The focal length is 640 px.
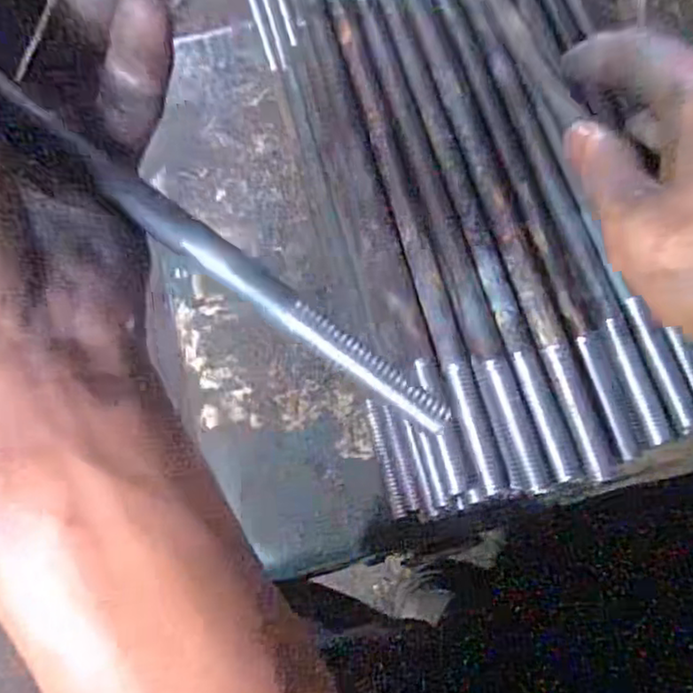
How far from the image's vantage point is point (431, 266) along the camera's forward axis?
28.2cm

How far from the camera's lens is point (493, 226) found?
0.927ft

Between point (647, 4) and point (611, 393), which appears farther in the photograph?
point (647, 4)

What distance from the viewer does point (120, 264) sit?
0.179 m

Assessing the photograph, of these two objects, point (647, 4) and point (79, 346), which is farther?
point (647, 4)

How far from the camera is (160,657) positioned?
177 millimetres

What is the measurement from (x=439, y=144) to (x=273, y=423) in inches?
6.05

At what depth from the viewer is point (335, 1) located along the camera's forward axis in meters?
0.330

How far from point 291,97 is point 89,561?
265mm

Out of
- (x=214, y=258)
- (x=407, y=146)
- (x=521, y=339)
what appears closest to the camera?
(x=214, y=258)

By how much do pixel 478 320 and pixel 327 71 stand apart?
150 mm

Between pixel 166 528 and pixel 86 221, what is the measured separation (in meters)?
0.084

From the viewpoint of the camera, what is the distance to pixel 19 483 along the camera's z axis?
160mm

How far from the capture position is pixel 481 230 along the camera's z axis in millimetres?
283

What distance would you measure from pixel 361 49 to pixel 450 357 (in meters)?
0.158

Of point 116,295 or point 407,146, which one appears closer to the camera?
point 116,295

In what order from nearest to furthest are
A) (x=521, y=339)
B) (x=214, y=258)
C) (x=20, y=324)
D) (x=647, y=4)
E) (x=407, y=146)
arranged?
(x=20, y=324)
(x=214, y=258)
(x=521, y=339)
(x=407, y=146)
(x=647, y=4)

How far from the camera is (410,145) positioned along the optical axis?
300mm

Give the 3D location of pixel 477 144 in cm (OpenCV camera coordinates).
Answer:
(6.1, -9.2, 29.8)

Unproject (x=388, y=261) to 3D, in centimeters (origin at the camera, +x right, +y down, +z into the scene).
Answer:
(2.0, -3.7, 28.9)

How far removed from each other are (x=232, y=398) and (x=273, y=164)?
5.24 inches

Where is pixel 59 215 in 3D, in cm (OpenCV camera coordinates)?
(-7.1, -3.2, 17.6)

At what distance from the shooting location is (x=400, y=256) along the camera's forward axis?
0.286 m
